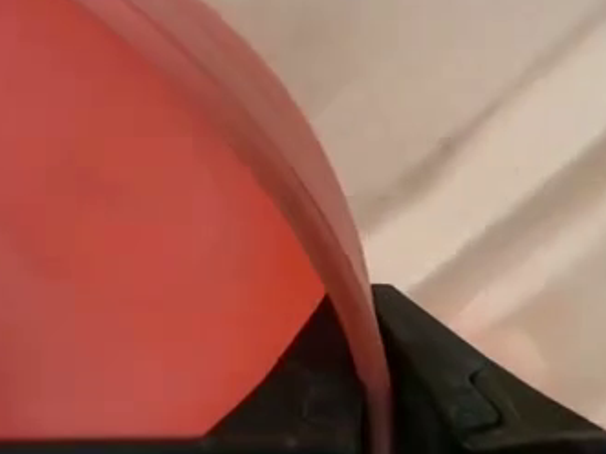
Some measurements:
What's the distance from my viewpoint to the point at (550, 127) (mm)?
The point at (550, 127) has a depth from the camera of 250 millimeters.
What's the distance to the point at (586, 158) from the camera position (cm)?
Measured from the camera, the point at (586, 158) is 25.9 centimeters away.
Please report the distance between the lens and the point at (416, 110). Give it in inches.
The distance from the camera to the point at (416, 110) is 9.4 inches.
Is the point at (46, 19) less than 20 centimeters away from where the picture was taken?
yes
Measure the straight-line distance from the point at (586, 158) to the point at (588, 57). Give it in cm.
The point at (588, 57) lies at a distance from the point at (586, 158) of about 4.5 centimeters.
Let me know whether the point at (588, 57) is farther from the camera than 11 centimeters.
yes
